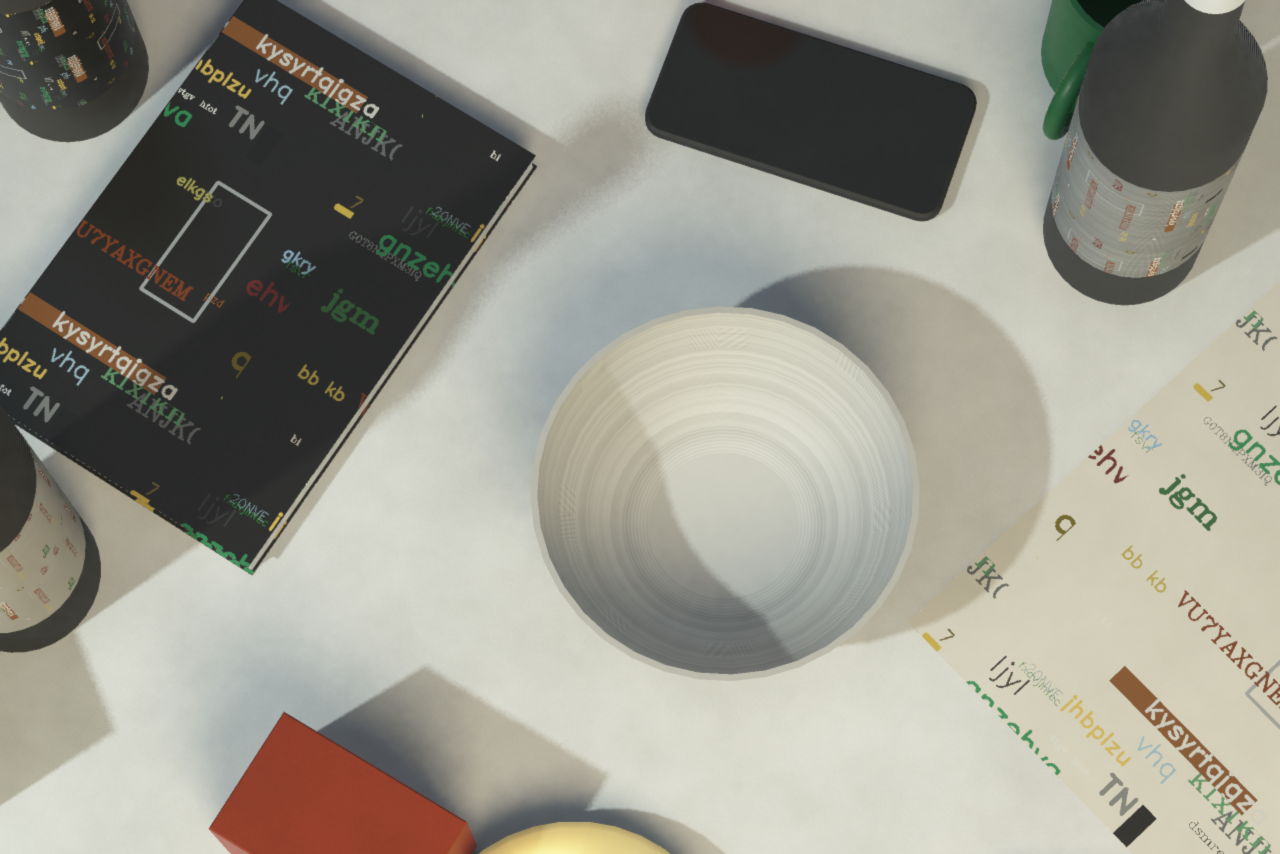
(1) How far off is the box seen at (330, 804) from whoever took this picture, in metres? Format: JSON
Solution: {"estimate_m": 1.38}
(2) For this image, determine the depth of the bowl seen at (725, 493). [metres] Format: JSON
Solution: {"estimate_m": 1.48}
(3) The spot at pixel (859, 586) — depth, in metres? Format: JSON
Solution: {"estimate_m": 1.44}
(4) Range to the phone seen at (811, 111), in metres? Format: JSON
Solution: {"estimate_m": 1.53}
(5) Has the spot at pixel (423, 800) got more than 0.83 m of space between it and the camera? Format: JSON
Solution: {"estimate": true}
(6) how far away is the spot at pixel (941, 612) from the camera in this shot
[metres] Format: JSON
Solution: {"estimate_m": 1.46}
